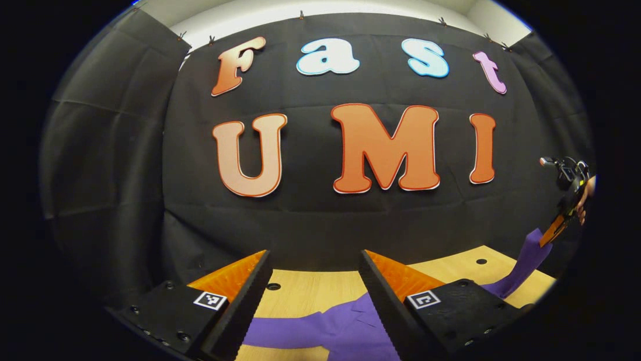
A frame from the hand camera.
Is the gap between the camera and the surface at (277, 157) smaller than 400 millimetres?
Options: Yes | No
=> No
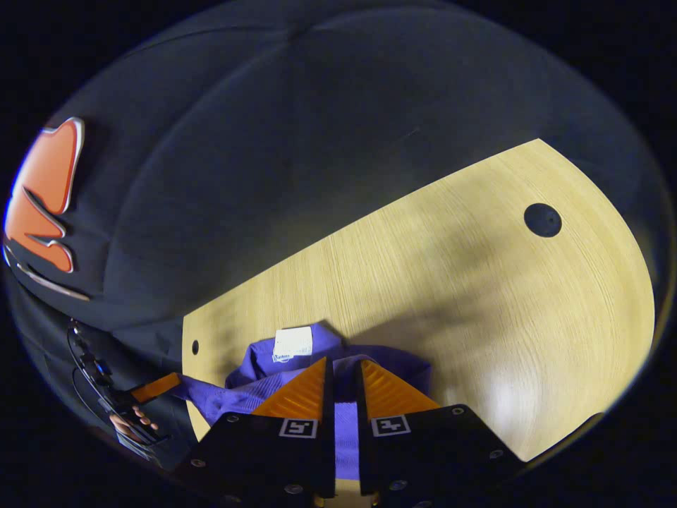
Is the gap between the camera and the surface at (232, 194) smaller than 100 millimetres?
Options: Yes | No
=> No
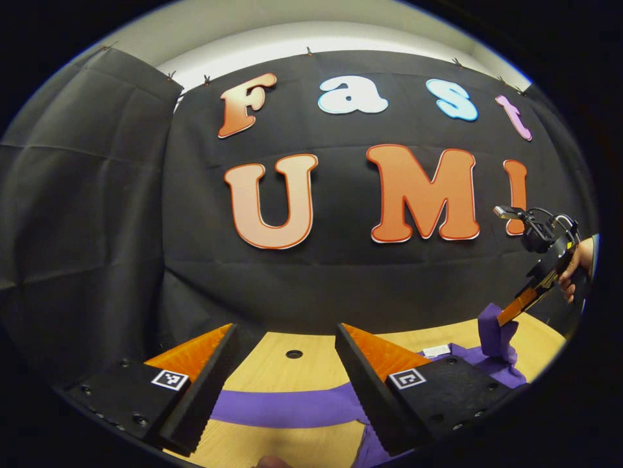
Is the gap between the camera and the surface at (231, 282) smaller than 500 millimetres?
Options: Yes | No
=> No
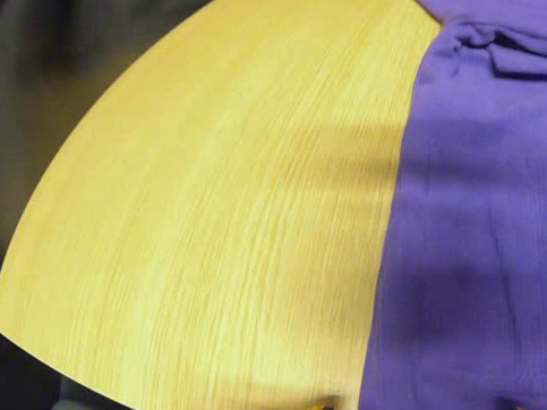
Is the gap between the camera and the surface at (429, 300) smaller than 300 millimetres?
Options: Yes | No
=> Yes
